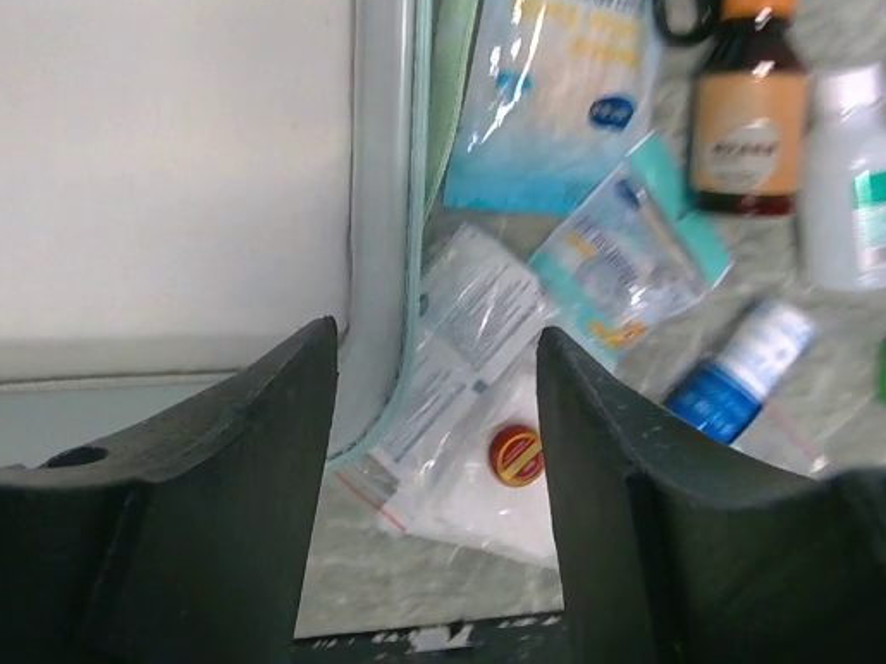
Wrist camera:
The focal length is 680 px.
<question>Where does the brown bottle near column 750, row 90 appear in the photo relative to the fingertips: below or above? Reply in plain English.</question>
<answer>The brown bottle near column 750, row 90 appears above the fingertips in the photo.</answer>
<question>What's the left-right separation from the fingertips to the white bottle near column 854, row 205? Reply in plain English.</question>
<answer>The sideways correction needed to align the end effector with the white bottle near column 854, row 205 is 17.8 cm right.</answer>
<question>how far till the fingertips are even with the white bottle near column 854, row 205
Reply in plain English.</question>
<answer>Depth-wise, along the approach, the white bottle near column 854, row 205 lies in front of the fingers by 12.8 cm.</answer>
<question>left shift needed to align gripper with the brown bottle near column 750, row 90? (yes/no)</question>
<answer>No</answer>
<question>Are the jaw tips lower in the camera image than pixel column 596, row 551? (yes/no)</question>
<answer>No.</answer>
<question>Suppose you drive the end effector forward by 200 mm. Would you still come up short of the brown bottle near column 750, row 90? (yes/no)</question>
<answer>No</answer>
